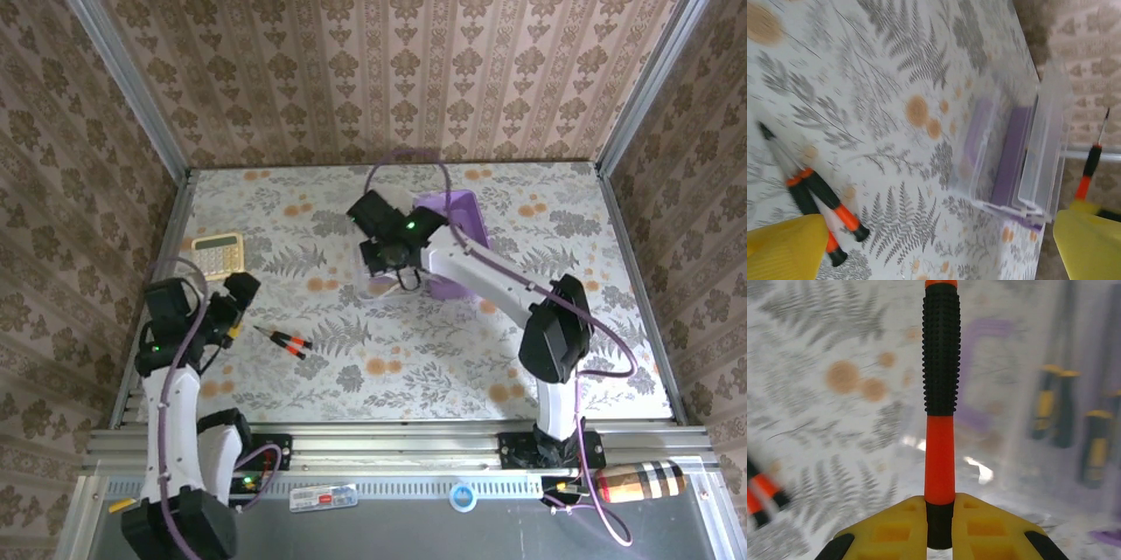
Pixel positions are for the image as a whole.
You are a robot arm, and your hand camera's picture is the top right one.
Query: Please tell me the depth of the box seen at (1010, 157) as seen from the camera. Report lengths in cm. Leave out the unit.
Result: 47.7
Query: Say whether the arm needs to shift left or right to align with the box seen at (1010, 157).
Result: right
